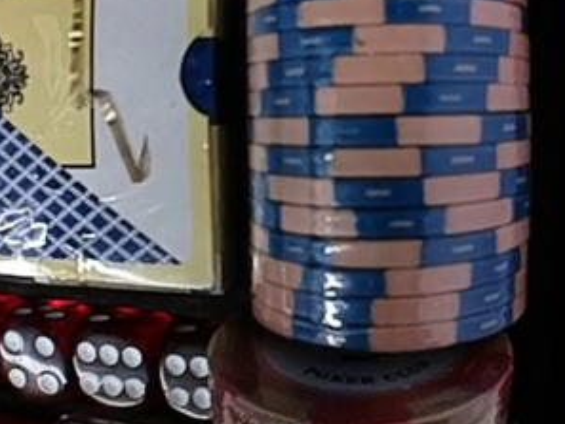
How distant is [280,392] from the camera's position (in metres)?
0.07

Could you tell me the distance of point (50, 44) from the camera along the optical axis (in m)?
0.10

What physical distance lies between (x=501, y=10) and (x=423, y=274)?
33 millimetres

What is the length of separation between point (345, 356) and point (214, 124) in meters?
0.04

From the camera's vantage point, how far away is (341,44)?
7.0 centimetres

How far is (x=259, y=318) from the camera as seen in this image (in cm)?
8.5

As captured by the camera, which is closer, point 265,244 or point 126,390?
point 265,244

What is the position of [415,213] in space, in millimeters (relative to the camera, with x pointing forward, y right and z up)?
(72, 15, 0)

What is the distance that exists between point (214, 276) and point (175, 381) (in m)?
0.02

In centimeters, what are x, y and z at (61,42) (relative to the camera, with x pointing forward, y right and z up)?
(9.5, -3.5, 2.5)

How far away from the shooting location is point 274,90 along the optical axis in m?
0.08

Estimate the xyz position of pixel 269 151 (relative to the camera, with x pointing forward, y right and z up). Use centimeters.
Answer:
(7.9, -0.2, 0.7)

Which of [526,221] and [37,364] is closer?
[526,221]

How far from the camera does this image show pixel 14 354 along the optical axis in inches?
4.33

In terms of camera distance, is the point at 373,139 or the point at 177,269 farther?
the point at 177,269

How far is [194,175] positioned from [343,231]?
0.03m

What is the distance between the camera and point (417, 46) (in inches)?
2.70

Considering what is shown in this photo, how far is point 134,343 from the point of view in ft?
0.35

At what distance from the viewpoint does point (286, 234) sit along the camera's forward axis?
78 mm
